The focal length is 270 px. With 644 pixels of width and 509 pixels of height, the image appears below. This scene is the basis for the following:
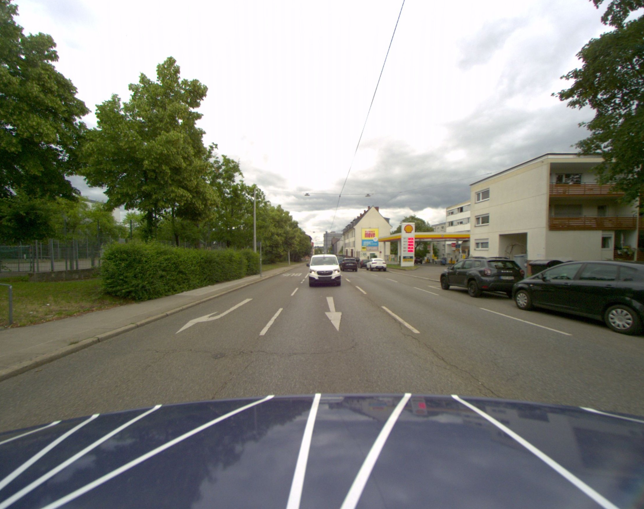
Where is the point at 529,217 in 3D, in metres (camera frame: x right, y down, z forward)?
(18.01, -3.17, 23.53)

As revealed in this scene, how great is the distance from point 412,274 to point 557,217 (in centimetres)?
1290

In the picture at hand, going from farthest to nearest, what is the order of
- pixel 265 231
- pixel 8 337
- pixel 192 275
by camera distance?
pixel 265 231 → pixel 192 275 → pixel 8 337

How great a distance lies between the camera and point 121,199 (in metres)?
13.2

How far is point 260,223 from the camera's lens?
96.1 feet

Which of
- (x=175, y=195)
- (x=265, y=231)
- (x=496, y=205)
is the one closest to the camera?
(x=175, y=195)

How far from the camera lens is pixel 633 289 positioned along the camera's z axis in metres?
5.57

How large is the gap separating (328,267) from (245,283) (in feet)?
18.1

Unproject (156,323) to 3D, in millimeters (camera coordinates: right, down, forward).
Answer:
(-4399, 1834, 6945)

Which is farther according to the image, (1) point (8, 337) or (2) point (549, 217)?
(2) point (549, 217)

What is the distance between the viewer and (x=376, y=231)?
78.3m

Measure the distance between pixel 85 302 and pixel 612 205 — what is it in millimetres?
36323

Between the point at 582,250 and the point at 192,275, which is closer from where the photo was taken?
the point at 192,275

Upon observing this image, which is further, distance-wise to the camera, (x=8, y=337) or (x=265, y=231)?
(x=265, y=231)

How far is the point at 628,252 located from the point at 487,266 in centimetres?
2165

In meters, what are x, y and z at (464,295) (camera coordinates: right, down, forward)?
(6.72, 1.93, 12.63)

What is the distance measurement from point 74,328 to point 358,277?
18082 mm

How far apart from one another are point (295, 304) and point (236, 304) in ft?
7.52

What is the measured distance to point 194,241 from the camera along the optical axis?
2251 cm

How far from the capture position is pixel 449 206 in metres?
64.6

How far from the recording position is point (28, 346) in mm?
4997

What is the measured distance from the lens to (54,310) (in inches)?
290

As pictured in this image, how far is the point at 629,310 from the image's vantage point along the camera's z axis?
546cm
